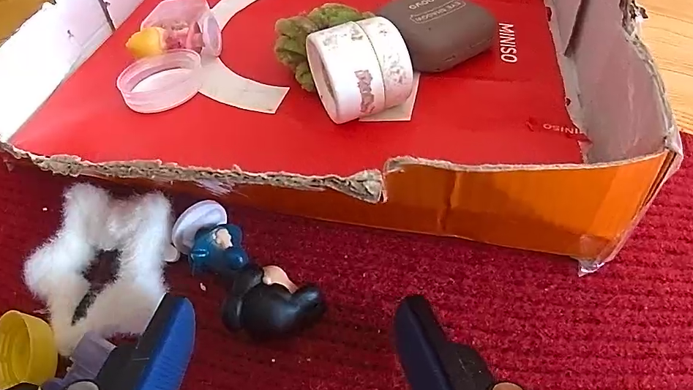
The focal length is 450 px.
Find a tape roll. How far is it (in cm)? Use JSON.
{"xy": [361, 70], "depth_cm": 15.0}
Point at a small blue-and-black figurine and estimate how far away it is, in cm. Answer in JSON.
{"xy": [264, 304], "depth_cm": 12.0}
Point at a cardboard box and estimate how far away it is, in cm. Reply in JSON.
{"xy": [544, 143], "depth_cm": 14.1}
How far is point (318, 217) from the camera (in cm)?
15.2
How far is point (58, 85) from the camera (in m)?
0.236
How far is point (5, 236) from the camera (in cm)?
17.8
